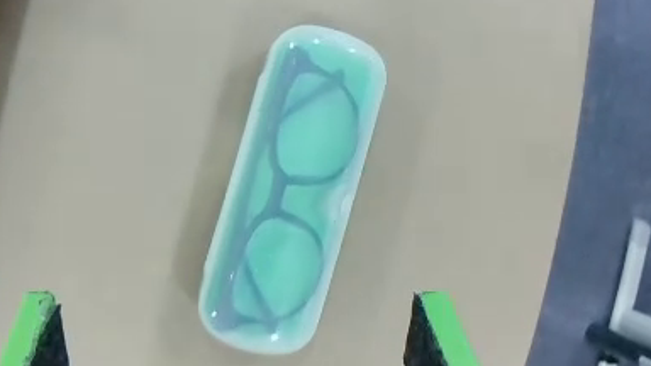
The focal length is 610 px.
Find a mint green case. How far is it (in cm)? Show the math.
Pixel: (273, 249)
Edges: (245, 350), (338, 31)
Apparent size = sqrt((338 - 245)^2 + (350 - 31)^2) = 332 px
Actual size: about 16.3 cm
Depth = focal length * actual size / apparent size = 610 * 16.3 / 332 = 29.9 cm
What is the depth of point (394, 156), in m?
0.330
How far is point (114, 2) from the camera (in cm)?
30.4
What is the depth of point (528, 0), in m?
0.347
